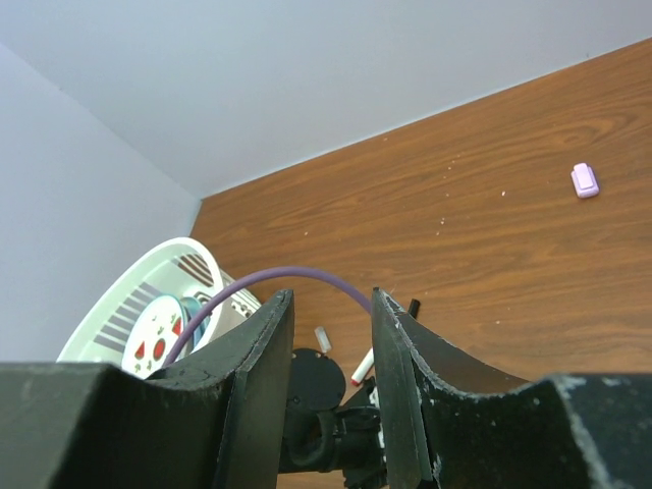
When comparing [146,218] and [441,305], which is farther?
[146,218]

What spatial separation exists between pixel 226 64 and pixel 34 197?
1.488 feet

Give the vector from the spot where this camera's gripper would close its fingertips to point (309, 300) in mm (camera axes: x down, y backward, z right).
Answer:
(65, -526, -41)

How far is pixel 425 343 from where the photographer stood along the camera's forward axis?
93 millimetres

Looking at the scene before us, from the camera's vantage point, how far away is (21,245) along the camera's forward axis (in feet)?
2.418

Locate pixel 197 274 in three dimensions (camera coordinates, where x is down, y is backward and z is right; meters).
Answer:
(0.045, -0.768, -0.263)

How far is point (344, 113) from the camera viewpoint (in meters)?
0.778

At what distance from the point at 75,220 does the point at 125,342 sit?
0.277 m

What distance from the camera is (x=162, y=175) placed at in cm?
102.0

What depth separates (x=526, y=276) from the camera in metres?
0.495

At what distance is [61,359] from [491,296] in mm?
727

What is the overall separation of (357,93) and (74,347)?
27.41 inches

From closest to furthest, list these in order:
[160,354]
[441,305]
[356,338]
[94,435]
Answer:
[94,435]
[441,305]
[356,338]
[160,354]

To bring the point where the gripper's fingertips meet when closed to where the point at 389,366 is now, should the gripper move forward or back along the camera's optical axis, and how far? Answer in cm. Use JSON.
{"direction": "back", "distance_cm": 4.9}

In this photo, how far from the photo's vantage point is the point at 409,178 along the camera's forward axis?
2.273 feet

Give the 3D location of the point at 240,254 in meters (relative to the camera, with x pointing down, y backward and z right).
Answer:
(0.007, -0.853, -0.198)

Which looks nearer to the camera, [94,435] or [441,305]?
[94,435]

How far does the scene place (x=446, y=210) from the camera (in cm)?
61.3

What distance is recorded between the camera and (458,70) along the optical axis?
66.5 cm

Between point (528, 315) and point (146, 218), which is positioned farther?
point (146, 218)

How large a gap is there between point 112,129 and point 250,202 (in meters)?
0.355

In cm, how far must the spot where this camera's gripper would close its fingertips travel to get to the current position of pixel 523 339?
38.9

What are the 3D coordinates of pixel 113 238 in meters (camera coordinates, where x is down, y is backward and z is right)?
(-0.027, -0.884, -0.490)

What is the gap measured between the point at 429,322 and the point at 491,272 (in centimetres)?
10.4

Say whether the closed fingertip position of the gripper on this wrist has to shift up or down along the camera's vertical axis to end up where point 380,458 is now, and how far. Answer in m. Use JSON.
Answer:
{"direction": "down", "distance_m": 0.173}

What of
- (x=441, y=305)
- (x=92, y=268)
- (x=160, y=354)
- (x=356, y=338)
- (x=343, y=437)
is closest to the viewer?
(x=343, y=437)

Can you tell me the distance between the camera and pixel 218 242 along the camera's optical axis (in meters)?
0.922
